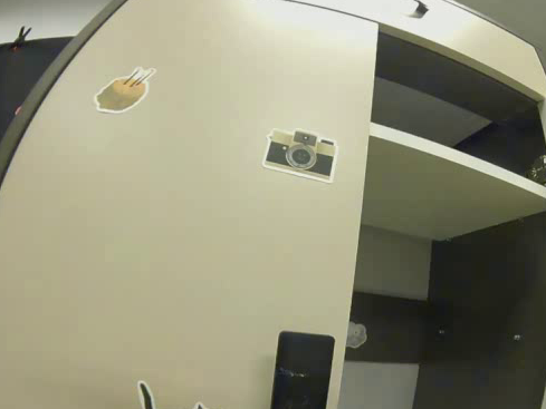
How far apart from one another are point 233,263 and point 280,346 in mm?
66

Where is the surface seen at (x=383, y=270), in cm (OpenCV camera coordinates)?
(17.2, 11.4, 52.8)

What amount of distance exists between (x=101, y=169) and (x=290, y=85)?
0.513ft

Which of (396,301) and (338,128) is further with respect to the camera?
(396,301)

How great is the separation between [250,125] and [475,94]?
1.065 ft

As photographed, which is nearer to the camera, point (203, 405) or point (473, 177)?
point (203, 405)

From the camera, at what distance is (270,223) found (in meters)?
0.23

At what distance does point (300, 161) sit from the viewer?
0.25 metres

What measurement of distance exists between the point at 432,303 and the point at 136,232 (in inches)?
19.11

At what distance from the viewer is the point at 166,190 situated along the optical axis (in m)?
0.22

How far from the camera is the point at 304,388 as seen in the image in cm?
16.1

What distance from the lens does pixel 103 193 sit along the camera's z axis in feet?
0.70

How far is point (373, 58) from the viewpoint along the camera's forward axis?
0.30m

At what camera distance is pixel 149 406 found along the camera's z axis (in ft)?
0.57

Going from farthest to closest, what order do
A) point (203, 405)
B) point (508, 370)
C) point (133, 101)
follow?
point (508, 370)
point (133, 101)
point (203, 405)

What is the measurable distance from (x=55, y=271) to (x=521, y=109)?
53.7 cm

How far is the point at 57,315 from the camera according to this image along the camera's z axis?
18.0 centimetres

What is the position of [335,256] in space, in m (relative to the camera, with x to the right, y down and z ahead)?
(0.041, 0.039, 0.231)

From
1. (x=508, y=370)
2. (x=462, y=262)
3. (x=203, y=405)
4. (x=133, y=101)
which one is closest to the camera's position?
(x=203, y=405)

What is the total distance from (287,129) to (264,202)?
66 millimetres

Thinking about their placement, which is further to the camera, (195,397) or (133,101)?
(133,101)

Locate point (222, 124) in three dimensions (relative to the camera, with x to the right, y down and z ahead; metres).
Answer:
(-0.036, -0.065, 0.246)

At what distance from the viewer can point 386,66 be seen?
397 mm
